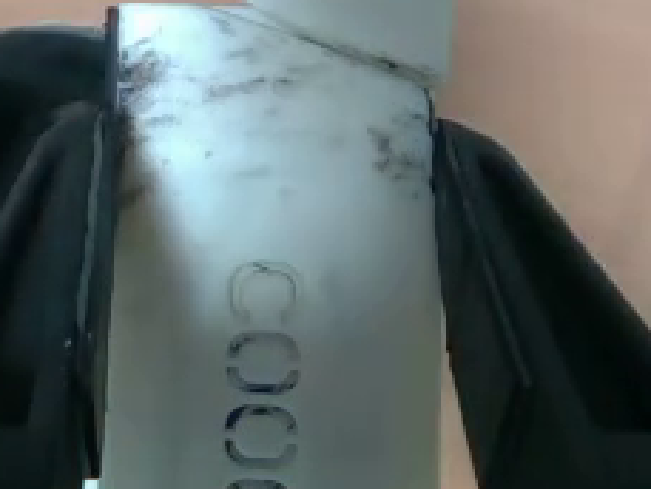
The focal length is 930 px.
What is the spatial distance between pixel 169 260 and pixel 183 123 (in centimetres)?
1.9

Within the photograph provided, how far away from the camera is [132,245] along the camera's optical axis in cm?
11.9

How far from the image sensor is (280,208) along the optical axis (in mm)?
121

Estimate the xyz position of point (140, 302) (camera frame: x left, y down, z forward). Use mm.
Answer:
(24, 7, 118)

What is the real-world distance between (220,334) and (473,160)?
39 millimetres

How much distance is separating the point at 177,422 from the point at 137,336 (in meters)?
0.012

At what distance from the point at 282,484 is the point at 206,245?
1.21 inches

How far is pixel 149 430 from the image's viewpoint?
0.116m

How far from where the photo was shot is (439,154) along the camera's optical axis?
0.127m

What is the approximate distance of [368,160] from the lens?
0.409 feet

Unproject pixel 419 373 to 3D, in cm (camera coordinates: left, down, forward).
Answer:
(-1.1, 1.6, 12.2)

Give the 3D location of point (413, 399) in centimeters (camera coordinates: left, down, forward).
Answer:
(-1.1, 1.9, 12.1)

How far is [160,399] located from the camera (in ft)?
0.383

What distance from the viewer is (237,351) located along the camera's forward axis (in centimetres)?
11.8

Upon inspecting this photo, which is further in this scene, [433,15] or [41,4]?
[41,4]

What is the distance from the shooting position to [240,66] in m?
0.125

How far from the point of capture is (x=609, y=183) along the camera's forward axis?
48.0 cm

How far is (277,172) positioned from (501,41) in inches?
16.81

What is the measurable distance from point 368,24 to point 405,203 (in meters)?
0.025

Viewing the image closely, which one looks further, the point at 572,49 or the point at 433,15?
the point at 572,49

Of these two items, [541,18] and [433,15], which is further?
[541,18]
